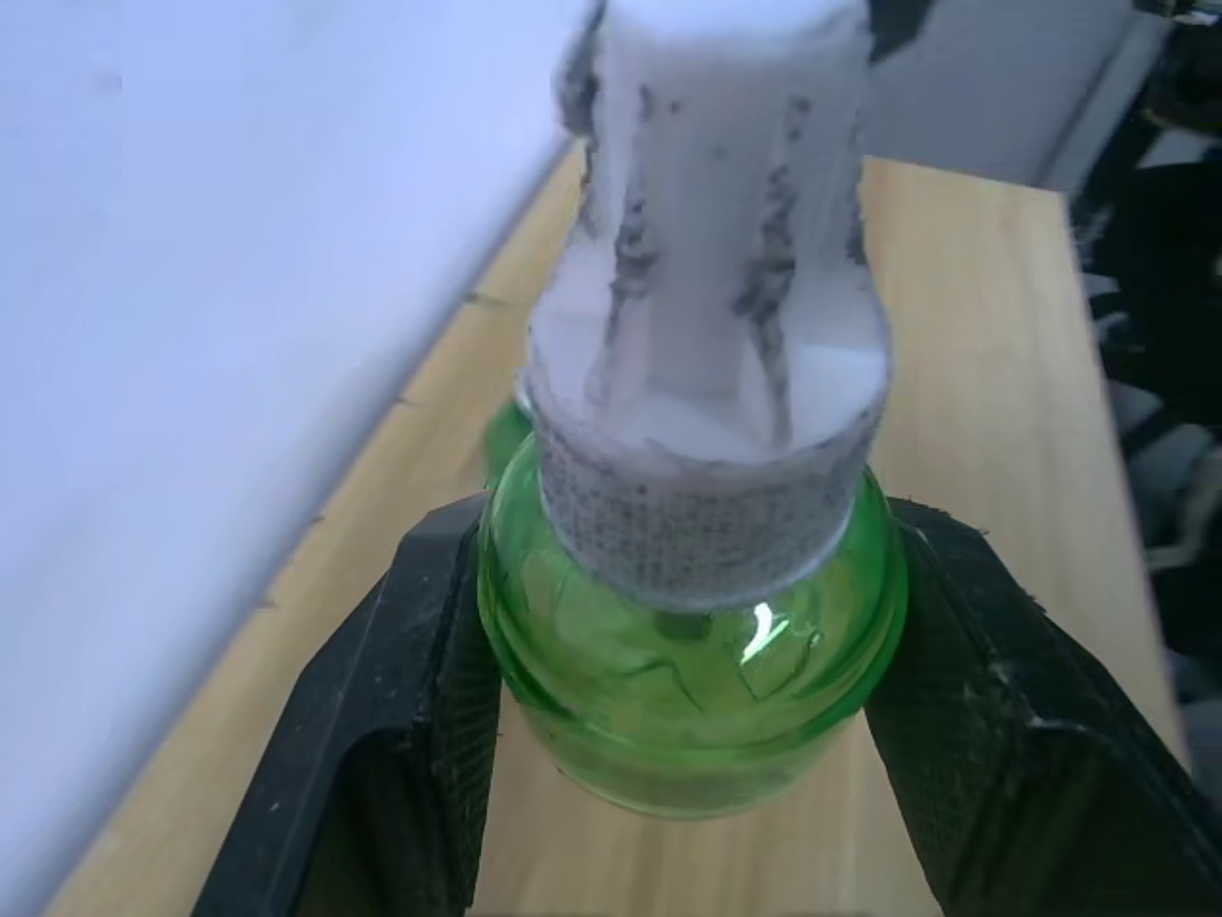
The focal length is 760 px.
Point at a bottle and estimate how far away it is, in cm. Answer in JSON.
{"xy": [694, 581], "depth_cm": 5.9}
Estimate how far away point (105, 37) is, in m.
0.185
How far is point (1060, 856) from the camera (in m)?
0.061
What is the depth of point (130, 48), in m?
0.192
